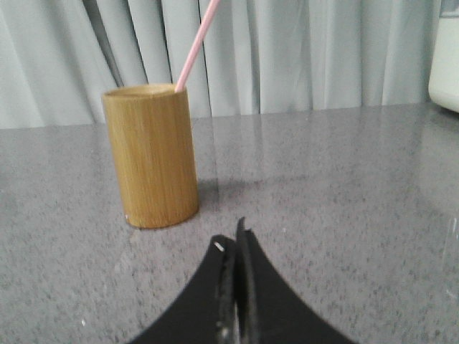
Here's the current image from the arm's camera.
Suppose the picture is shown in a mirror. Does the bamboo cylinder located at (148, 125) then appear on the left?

no

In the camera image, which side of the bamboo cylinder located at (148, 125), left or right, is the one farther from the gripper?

left

